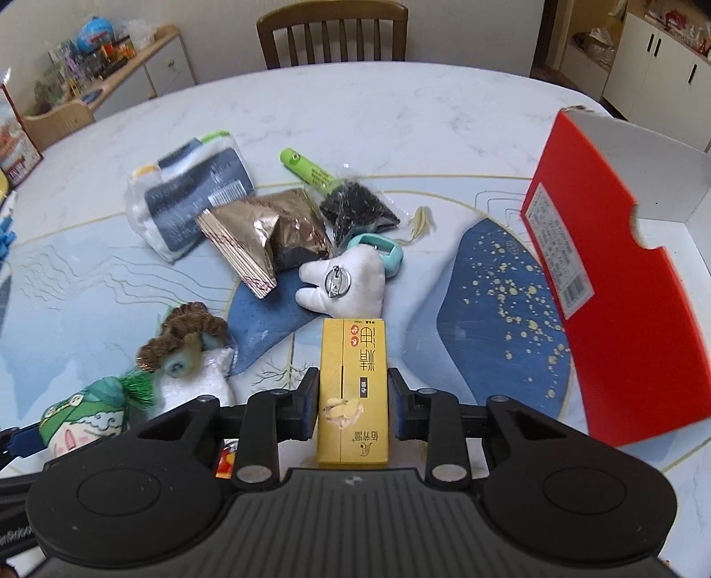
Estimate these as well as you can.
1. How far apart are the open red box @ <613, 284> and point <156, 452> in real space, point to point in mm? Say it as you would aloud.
two hundred eighteen millimetres
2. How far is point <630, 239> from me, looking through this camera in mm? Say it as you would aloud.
one hundred thirty millimetres
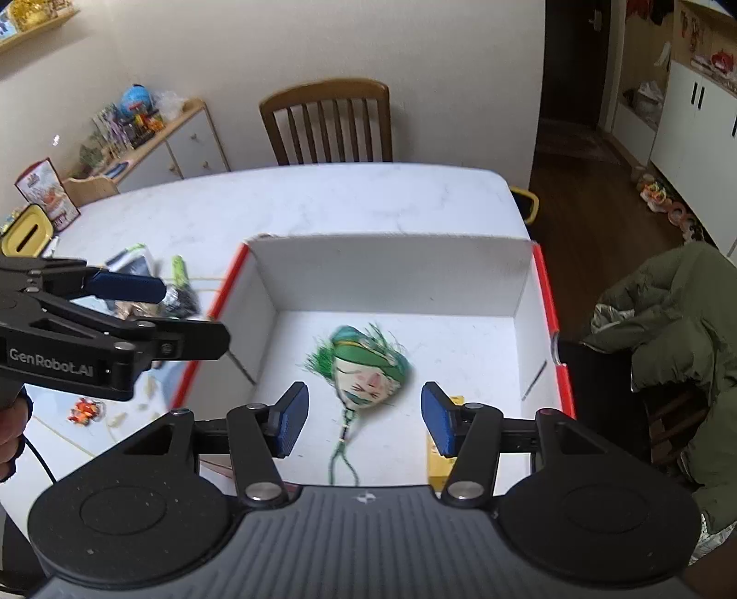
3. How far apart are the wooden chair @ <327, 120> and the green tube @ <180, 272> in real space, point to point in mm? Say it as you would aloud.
nine hundred four millimetres
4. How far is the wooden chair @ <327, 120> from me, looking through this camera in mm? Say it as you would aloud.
one thousand one hundred three millimetres
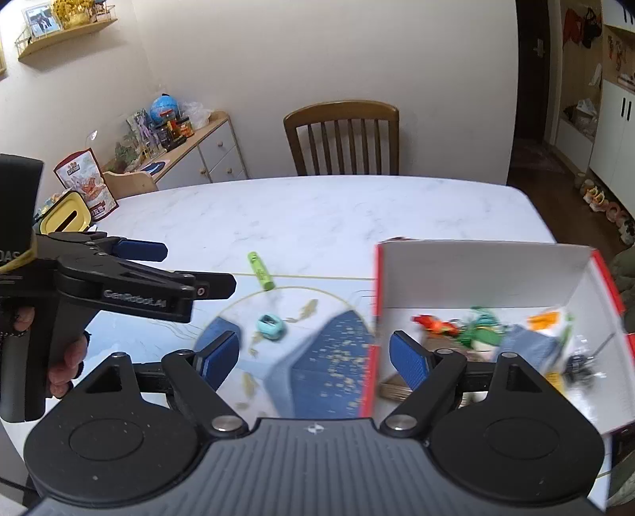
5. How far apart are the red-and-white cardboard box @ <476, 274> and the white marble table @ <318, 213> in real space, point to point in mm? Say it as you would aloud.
three hundred twenty millimetres
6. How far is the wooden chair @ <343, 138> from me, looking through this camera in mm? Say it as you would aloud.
one thousand one hundred forty-eight millimetres
